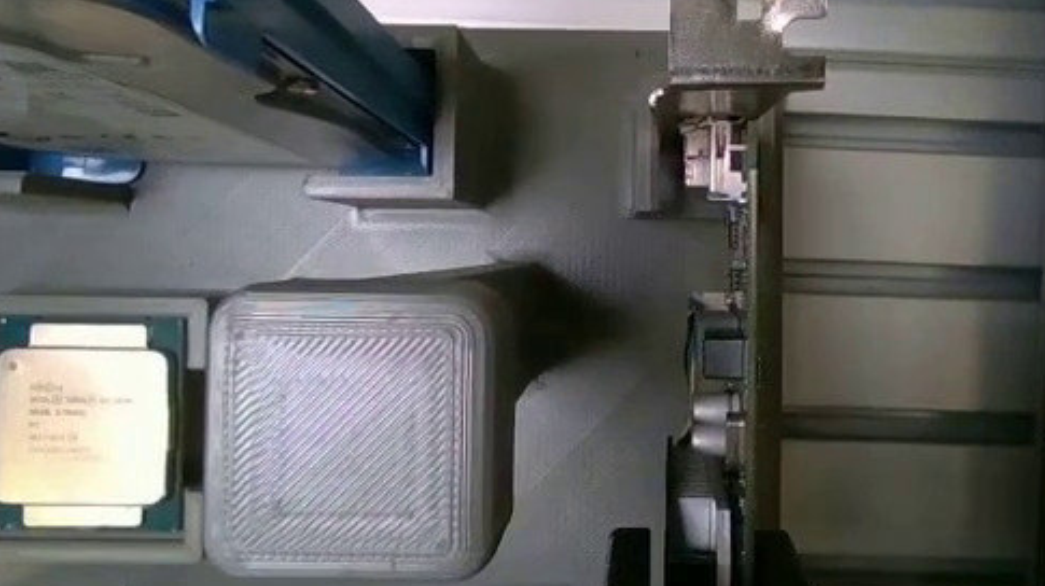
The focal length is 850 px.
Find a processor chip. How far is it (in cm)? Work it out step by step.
Location: (82, 414)
Endpoints: (80, 350), (80, 505)
Size in the image = 505 - 350 = 155 px
Real size ≈ 3.8 cm
Depth = focal length * real size / size in the image = 850 * 3.8 / 155 = 20.8 cm
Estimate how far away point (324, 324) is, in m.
0.080
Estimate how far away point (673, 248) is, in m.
0.223
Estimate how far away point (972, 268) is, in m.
0.230
